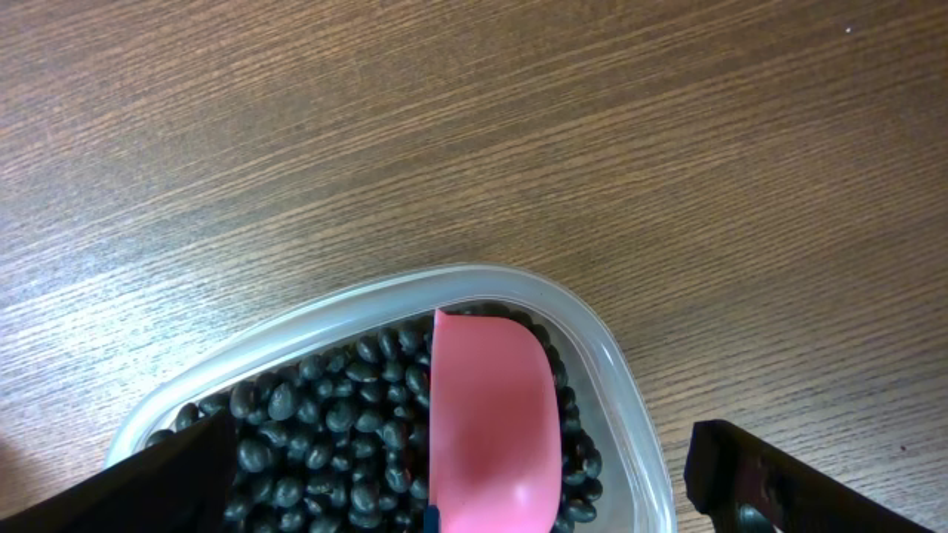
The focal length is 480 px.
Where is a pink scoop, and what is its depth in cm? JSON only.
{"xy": [495, 468], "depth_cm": 12.8}
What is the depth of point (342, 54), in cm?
21.1
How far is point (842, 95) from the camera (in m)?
0.197
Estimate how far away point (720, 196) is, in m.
0.200
